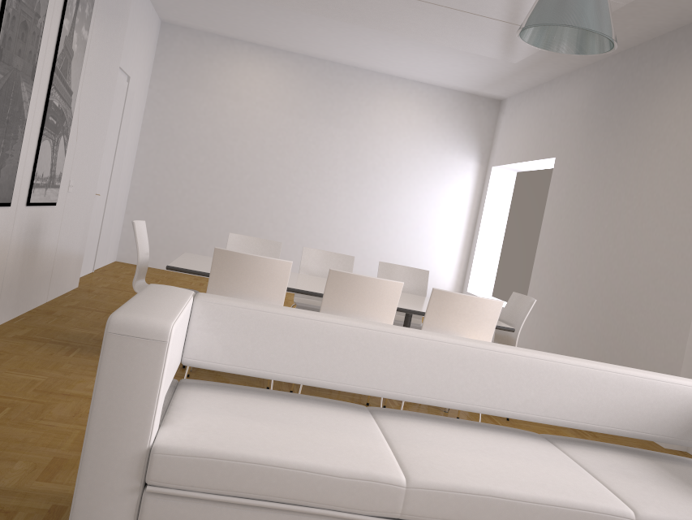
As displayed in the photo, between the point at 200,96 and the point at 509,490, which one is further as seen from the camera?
the point at 200,96

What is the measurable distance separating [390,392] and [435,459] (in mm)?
441

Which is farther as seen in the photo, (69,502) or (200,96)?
(200,96)

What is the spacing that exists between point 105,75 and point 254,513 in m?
5.82

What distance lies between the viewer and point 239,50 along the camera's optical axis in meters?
10.5

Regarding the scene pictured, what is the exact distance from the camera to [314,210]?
10.8m

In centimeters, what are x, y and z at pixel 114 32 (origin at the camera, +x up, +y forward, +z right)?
(220, 696, -224)

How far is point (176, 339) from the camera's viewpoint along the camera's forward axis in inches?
87.3

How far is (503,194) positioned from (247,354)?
8.76 metres

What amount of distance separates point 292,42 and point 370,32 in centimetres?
174

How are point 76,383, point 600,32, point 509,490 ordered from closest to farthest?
point 509,490 < point 600,32 < point 76,383

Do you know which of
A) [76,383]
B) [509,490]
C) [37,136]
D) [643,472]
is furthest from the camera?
[37,136]

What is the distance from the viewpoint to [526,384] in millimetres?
2849

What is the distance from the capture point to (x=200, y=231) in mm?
10592

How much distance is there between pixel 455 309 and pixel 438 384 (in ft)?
5.80

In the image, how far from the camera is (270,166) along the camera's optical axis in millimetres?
10642

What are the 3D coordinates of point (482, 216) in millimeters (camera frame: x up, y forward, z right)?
(660, 10871, 2071)

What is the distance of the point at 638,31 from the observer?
21.8 feet

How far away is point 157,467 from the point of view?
205cm

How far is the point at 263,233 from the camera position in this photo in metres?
10.7

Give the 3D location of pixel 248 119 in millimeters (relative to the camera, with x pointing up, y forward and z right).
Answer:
(2069, 10548, -1430)

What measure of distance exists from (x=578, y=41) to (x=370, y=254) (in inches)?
298

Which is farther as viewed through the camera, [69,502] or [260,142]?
[260,142]
